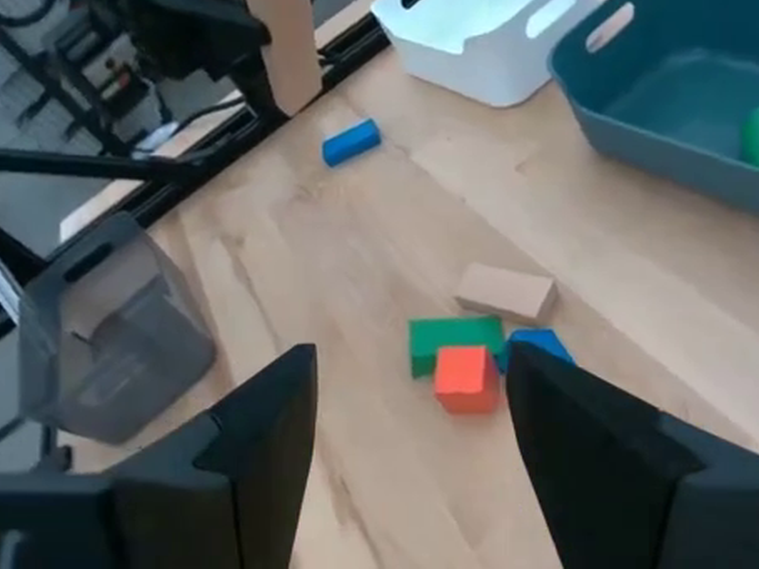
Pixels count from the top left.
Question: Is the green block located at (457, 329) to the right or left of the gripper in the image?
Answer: right

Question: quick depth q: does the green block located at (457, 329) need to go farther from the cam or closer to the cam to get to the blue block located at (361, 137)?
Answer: farther

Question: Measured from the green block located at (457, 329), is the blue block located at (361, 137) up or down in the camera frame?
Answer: up

